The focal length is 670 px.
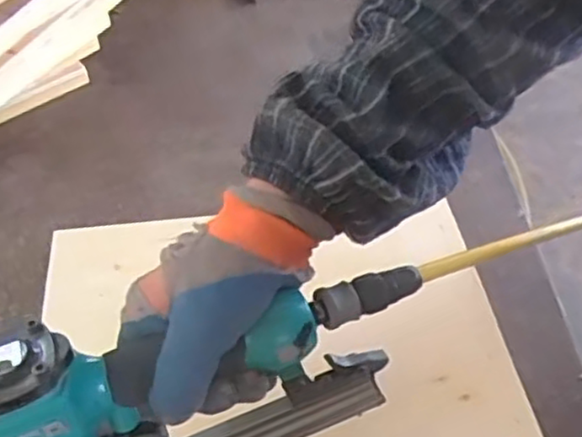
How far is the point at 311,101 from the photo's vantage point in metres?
0.379

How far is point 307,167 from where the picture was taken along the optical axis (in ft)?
1.195

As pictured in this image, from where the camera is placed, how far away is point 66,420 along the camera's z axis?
338 mm

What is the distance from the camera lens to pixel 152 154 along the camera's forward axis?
0.731 m

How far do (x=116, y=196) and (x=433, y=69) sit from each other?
0.403 m

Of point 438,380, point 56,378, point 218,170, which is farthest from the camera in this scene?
point 218,170

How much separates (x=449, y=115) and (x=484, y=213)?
310 mm

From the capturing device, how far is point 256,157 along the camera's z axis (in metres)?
0.373

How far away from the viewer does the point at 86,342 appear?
53.8 cm

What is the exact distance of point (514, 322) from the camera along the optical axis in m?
0.592

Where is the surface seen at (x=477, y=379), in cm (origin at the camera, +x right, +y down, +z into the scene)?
(13.5, 11.8, 52.0)

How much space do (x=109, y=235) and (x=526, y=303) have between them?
0.366 m

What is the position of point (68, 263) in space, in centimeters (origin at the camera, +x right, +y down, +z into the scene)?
(-19.7, 4.0, 57.6)

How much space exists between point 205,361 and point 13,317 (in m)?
0.307

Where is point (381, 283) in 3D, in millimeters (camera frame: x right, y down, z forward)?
(53, 39, 418)

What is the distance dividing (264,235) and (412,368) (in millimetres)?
213

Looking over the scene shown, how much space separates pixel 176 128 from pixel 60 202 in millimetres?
161

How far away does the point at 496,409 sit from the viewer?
504 millimetres

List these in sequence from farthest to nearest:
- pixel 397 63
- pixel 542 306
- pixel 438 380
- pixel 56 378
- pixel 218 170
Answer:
pixel 218 170
pixel 542 306
pixel 438 380
pixel 397 63
pixel 56 378

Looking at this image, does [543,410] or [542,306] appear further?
[542,306]

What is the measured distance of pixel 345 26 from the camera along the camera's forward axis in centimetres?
89.2

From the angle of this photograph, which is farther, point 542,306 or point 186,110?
point 186,110
